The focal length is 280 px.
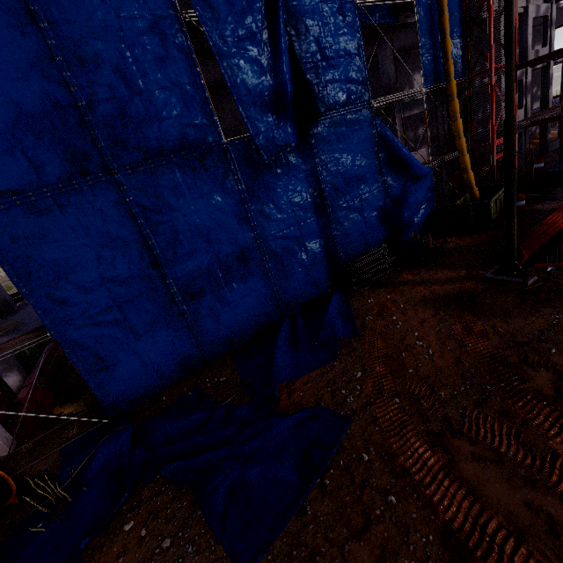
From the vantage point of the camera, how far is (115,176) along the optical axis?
9.24 m

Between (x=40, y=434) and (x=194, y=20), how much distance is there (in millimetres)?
16703

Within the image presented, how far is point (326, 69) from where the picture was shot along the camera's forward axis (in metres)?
12.2

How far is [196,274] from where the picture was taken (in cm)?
1112

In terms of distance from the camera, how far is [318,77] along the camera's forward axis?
476 inches

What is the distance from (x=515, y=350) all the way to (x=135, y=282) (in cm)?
1226

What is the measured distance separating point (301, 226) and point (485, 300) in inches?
308

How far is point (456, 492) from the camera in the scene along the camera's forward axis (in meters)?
5.46

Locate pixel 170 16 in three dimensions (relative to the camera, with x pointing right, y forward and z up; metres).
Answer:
(-3.62, 9.15, 8.62)

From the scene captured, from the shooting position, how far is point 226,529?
20.0ft

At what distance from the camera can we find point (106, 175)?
911cm

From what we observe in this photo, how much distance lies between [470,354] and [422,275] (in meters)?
5.72

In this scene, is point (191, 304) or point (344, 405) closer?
point (344, 405)

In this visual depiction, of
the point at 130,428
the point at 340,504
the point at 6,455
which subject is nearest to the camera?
the point at 340,504

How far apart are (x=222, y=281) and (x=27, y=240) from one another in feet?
20.4

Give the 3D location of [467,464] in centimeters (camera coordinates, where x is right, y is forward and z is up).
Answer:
(389, 589, -384)

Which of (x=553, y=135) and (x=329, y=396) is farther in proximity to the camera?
(x=553, y=135)

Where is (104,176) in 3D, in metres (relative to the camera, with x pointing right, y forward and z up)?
(-5.73, 9.09, 3.40)

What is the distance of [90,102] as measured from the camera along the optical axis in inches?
338

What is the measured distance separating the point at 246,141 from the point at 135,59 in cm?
419

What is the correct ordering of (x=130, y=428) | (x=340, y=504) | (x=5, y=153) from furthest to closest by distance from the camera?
(x=130, y=428) → (x=5, y=153) → (x=340, y=504)

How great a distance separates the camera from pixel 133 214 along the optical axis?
31.8 feet

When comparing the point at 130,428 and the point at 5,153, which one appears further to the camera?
the point at 130,428
